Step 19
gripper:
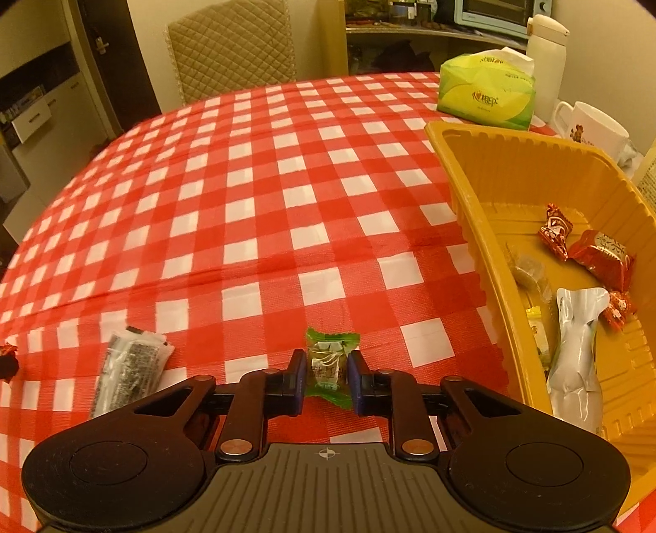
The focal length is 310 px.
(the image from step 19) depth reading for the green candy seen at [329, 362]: 12.6 centimeters.
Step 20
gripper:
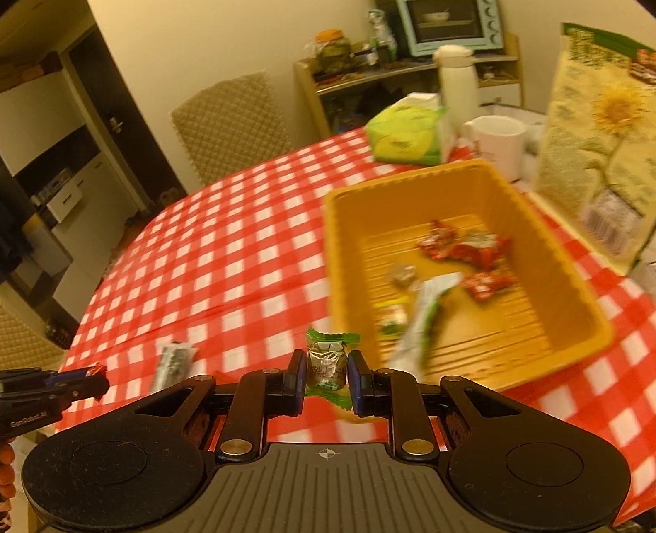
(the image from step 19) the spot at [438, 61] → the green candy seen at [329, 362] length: 141.7 centimeters.
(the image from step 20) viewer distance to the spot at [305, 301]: 35.0 centimeters.
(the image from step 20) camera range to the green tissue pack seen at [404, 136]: 46.3 centimeters.
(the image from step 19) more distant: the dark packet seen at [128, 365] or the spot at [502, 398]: The dark packet seen at [128, 365].
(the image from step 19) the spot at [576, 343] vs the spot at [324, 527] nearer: The spot at [324, 527].
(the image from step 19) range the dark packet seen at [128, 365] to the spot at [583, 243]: 35.1 centimeters.
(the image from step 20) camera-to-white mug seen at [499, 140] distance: 35.0 centimeters.
